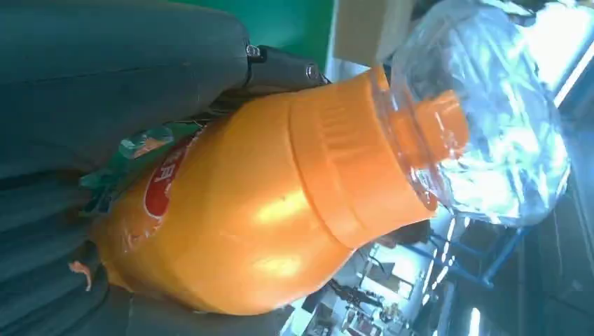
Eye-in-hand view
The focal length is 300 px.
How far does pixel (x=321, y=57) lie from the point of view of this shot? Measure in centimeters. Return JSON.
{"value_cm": 74.8}
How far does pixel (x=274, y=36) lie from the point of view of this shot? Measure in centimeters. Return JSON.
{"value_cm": 55.4}
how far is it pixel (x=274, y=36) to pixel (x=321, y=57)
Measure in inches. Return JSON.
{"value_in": 8.7}
